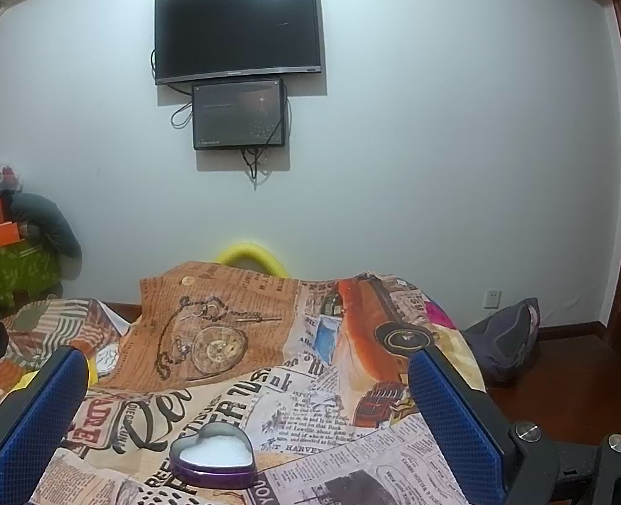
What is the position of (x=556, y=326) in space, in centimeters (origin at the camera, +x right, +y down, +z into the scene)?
(143.6, 41.6, 181.3)

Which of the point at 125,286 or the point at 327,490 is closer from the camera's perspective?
the point at 327,490

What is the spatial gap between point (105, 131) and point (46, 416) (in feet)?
6.119

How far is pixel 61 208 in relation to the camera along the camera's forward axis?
1.660 metres

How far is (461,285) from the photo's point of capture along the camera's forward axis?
175.3 centimetres

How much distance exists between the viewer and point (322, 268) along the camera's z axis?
1739mm

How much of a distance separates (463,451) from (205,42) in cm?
169.9

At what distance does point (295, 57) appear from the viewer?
1.433 meters

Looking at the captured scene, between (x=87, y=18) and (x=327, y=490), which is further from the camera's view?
(x=87, y=18)

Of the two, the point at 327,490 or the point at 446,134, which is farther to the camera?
the point at 446,134

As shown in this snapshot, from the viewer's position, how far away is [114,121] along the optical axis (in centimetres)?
156.1

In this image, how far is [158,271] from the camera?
1.752 m

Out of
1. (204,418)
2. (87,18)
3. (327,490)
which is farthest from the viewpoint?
(87,18)

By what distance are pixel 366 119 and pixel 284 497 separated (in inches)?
58.71

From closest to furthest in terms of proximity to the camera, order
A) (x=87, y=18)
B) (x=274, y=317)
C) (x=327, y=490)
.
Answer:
(x=327, y=490)
(x=274, y=317)
(x=87, y=18)

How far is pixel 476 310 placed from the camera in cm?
178.9

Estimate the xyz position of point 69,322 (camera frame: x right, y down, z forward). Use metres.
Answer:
(-0.801, 0.245, 1.077)

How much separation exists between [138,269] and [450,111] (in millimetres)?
1663

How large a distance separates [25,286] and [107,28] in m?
1.347

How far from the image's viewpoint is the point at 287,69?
4.743ft

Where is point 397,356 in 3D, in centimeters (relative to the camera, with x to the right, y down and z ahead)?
(20.1, 23.0, 81.8)

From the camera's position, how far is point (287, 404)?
1.771ft

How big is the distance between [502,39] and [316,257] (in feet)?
4.611
